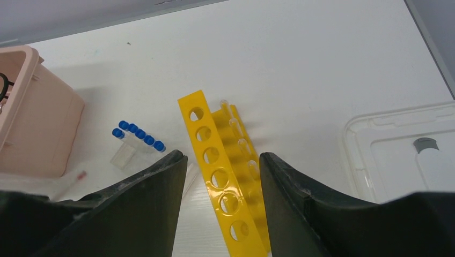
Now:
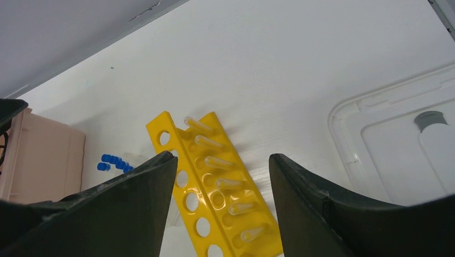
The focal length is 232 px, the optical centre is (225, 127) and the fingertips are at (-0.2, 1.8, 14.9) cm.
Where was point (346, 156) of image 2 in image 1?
[355, 164]
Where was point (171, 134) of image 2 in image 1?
[205, 112]
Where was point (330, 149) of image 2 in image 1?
[342, 155]
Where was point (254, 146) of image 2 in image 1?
[270, 143]
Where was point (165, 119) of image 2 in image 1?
[200, 98]
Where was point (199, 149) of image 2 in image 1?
[223, 134]
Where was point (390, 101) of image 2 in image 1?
[396, 124]
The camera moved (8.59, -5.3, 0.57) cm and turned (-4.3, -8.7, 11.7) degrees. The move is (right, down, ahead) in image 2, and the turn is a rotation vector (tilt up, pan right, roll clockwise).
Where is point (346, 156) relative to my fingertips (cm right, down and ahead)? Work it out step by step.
Match in image 1: (355, 164)
Lens distortion: small
Corrected for the turn = (355, 164) rotated by (4.3, 8.7, -11.7) degrees = (409, 116)
Disparity in x = 409 - 346 = 63 px
Pixels from centre = 409 - 225 = 184 px
Depth = (focal length × move right - pixels from centre × move ahead) / disparity = (232 × 8.59 - 184 × 0.57) / 63 = (1992.88 - 104.88) / 63 = 1888 / 63 = 30.0 cm
Right of the camera = (x - centre x) × depth / focal length = (346 - 225) × 30.0 / 232 = 15.6 cm
Down from the camera = (y - centre y) × depth / focal length = (156 - 127) × 30.0 / 232 = 3.8 cm
Offset = (right, down, depth) - fingertips = (15.6, 3.8, 30.0) - (-0.2, 1.8, 14.9) = (15.8, 2.0, 15.1) cm
Between the fingers? no
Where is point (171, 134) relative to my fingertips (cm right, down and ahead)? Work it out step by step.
Match in image 1: (205, 112)
Lens distortion: small
Corrected for the turn = (205, 112) rotated by (4.3, 8.7, -11.7) degrees = (236, 95)
Disparity in x = 236 - 171 = 65 px
Pixels from centre = 236 - 225 = 11 px
Depth = (focal length × move right - pixels from centre × move ahead) / disparity = (232 × 8.59 - 11 × 0.57) / 65 = (1992.88 - 6.27) / 65 = 1986.61 / 65 = 30.6 cm
Right of the camera = (x - centre x) × depth / focal length = (171 - 225) × 30.6 / 232 = -7.1 cm
Down from the camera = (y - centre y) × depth / focal length = (134 - 127) × 30.6 / 232 = 0.9 cm
Offset = (right, down, depth) - fingertips = (-7.1, 0.9, 30.6) - (-0.2, 1.8, 14.9) = (-6.9, -0.9, 15.7) cm
Between the fingers? no
